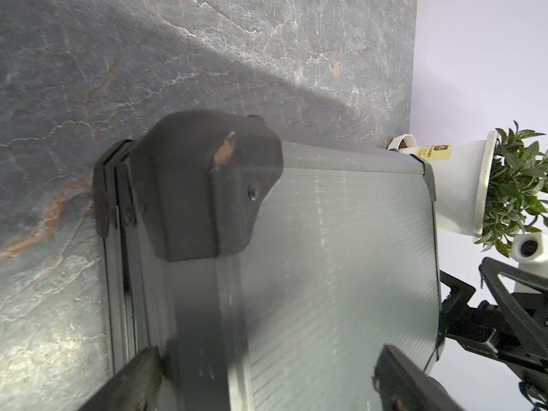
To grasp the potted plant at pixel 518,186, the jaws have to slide right.
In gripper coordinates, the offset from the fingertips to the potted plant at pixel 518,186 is 33.5 cm right, 2.9 cm down and 25.2 cm forward.
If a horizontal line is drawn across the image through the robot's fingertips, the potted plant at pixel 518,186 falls above it.
